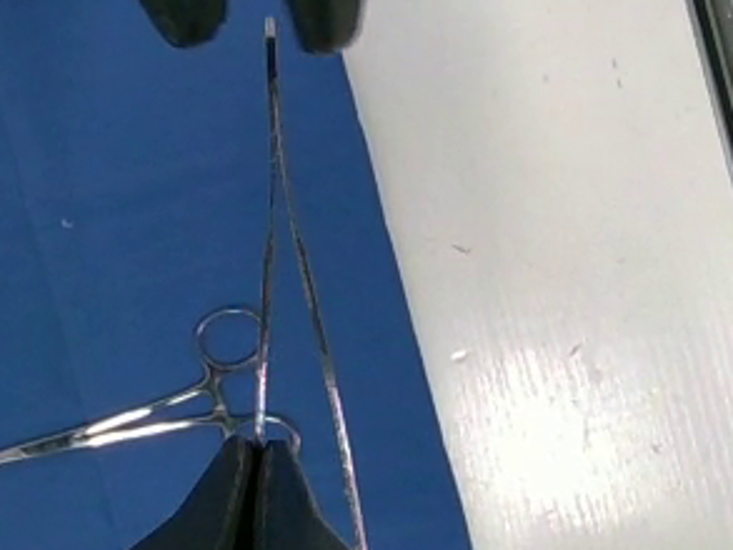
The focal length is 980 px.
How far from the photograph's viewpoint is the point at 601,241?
38.6 cm

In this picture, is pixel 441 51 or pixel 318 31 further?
pixel 441 51

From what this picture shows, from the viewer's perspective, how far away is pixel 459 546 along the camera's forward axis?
1.220 feet

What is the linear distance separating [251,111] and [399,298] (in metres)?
0.090

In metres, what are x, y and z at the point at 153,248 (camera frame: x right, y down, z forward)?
(-0.081, -0.010, 0.368)

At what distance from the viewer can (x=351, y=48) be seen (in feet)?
1.252

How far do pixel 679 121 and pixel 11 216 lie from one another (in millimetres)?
259

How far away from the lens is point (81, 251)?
0.365 metres

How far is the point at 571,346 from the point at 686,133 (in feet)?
0.308

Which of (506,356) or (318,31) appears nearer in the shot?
(318,31)

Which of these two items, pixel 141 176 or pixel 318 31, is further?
pixel 141 176

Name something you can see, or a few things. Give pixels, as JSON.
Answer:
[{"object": "long tweezers", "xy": [273, 113]}]

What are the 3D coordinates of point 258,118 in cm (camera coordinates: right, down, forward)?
(-4.1, -5.9, 37.4)

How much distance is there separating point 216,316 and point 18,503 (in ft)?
0.339

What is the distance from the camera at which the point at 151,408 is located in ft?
1.194

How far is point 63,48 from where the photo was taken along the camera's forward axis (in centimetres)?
36.9

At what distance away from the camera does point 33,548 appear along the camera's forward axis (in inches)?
14.04

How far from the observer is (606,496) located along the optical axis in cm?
38.1
